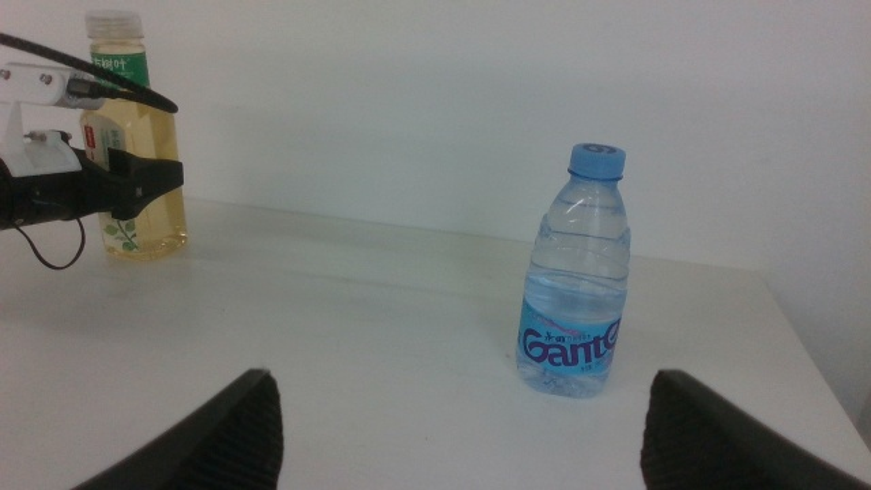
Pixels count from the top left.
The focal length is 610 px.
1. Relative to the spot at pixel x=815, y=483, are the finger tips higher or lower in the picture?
The finger tips are higher in the picture.
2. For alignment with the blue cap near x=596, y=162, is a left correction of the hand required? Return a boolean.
false
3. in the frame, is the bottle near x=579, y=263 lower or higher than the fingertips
In the frame, the bottle near x=579, y=263 appears higher than the fingertips.
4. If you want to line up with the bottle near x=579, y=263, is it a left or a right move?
Right, that's it.
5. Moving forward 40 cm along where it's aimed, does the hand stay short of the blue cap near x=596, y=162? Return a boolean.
false
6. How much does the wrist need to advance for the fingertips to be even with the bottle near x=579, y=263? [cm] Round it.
Roughly 25 cm.
